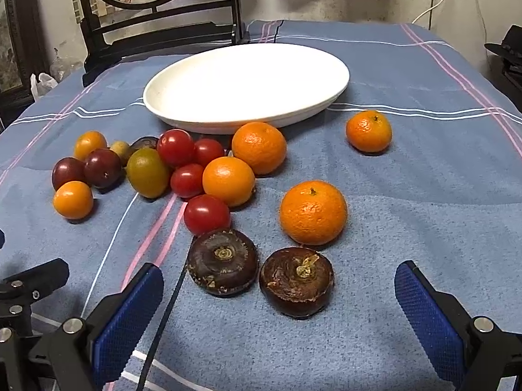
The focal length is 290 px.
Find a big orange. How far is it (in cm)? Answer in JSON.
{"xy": [314, 210], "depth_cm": 17.3}
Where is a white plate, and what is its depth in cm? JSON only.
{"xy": [220, 89], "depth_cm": 37.0}
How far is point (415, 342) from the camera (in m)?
0.131
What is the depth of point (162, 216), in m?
0.215
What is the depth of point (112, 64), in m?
0.556
